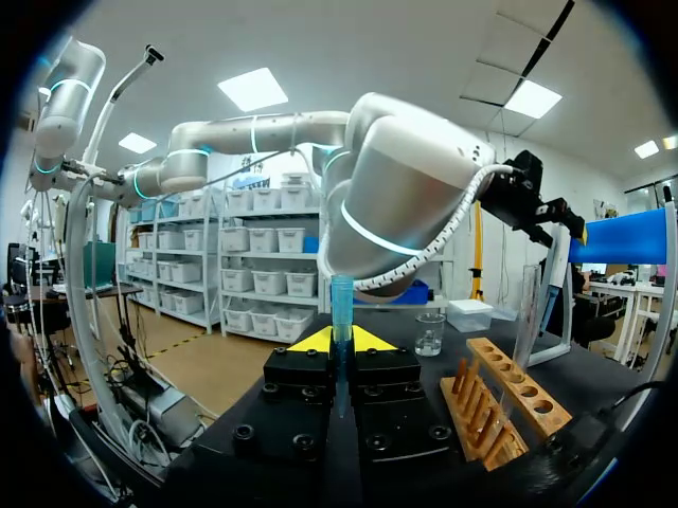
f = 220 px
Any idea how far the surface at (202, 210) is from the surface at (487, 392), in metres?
2.78
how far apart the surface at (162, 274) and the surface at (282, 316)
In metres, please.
1.95
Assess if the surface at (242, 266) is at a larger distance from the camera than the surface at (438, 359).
Yes
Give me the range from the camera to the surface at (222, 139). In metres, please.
0.43
